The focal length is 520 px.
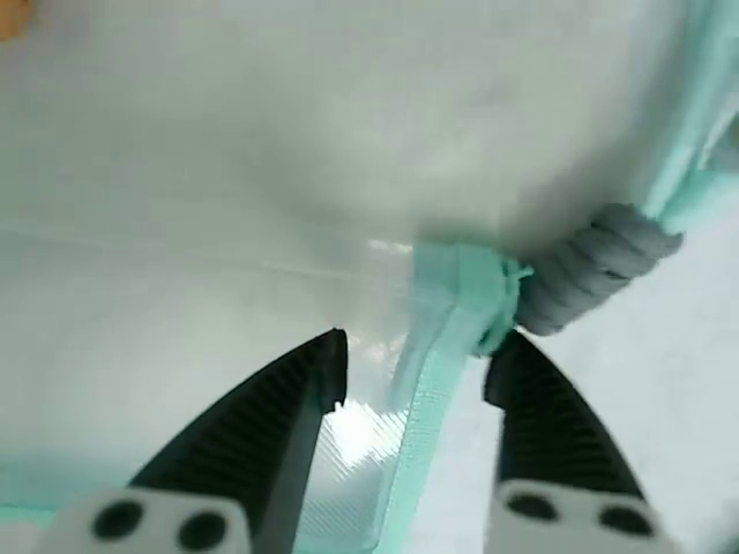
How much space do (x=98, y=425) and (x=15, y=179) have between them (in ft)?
0.298

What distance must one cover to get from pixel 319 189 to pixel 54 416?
0.419 feet

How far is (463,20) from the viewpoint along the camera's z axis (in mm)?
107

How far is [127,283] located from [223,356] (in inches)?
1.37

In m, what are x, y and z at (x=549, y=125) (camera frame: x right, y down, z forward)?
(0.038, -0.035, 0.119)

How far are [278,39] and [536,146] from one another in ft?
0.204

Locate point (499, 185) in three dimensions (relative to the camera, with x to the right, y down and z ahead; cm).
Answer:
(2.9, -2.3, 12.8)

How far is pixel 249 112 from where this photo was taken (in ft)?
0.389

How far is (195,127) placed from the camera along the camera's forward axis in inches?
4.76

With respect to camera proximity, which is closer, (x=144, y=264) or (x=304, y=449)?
(x=304, y=449)

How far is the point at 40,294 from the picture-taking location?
150 millimetres

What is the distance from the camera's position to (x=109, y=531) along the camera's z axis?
0.073m

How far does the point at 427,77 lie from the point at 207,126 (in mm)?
52

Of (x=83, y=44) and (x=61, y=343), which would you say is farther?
(x=61, y=343)

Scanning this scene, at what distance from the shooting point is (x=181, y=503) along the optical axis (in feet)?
0.257

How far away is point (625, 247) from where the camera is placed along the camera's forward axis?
0.414ft

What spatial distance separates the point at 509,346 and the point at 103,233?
10.8 centimetres

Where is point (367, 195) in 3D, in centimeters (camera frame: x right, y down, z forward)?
(-0.3, -2.1, 13.1)

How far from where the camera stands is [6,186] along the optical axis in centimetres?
13.1

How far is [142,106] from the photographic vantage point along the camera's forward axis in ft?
0.390

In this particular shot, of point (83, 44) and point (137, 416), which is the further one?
point (137, 416)
